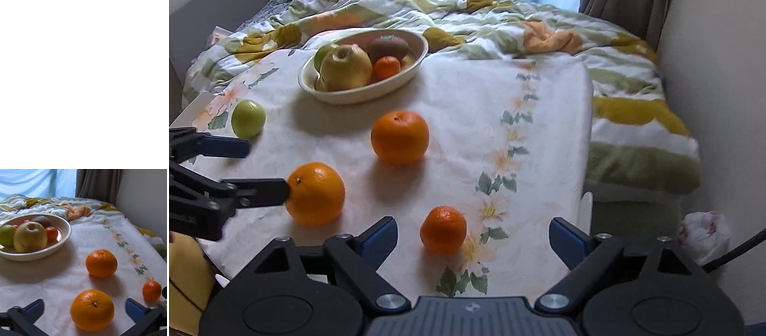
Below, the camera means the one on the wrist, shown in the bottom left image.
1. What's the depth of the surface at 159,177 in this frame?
728 mm
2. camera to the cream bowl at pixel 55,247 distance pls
251 mm
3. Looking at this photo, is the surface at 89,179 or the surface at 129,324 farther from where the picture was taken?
the surface at 89,179
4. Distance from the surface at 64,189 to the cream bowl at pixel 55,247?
1380 mm
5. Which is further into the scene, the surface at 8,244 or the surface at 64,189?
the surface at 64,189
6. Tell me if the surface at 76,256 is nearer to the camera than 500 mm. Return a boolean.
true
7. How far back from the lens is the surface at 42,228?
254 mm
